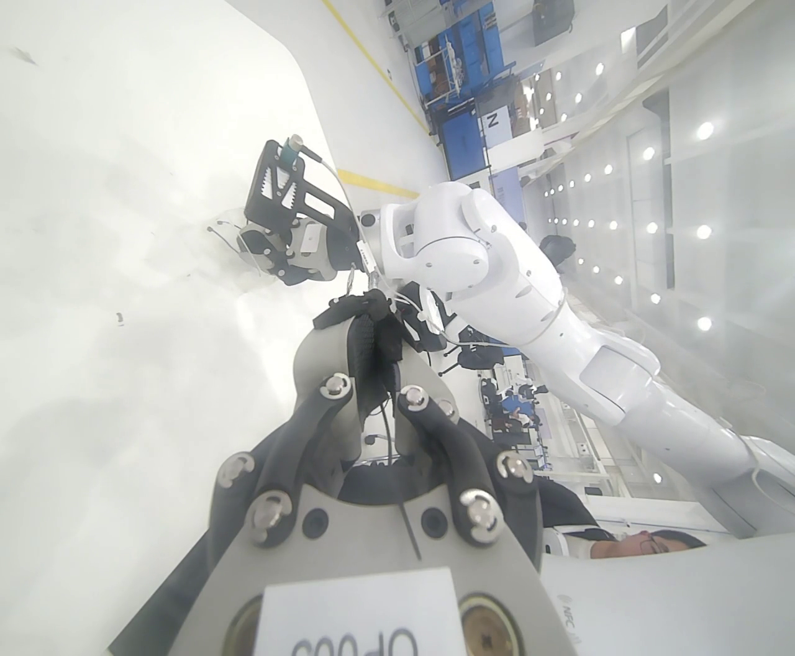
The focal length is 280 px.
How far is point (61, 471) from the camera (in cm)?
19.6
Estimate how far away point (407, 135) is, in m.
4.009
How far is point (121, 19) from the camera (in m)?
0.278
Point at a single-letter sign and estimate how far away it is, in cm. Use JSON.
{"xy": [492, 120], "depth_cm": 497.1}
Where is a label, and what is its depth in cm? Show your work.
Pixel: (360, 611)
Edges: (259, 611), (458, 611)
Size in pixels = 458 - 259 = 199 px
True size ≈ 3.5 cm
Distance = focal length * true size / size in pixels = 280 * 3.5 / 199 = 4.9 cm
